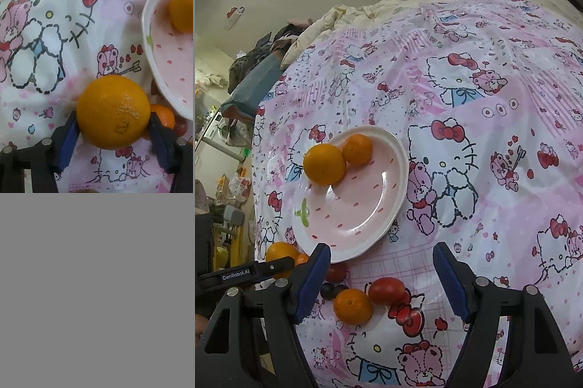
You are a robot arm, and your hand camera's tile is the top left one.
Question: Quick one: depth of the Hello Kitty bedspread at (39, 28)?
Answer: 10.6 centimeters

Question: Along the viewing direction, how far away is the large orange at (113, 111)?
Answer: 9.2 centimeters

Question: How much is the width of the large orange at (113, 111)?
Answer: 5.6 centimeters

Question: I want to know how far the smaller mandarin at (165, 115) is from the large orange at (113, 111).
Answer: 6.3 centimeters

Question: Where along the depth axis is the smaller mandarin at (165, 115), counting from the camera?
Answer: 12.8 centimeters

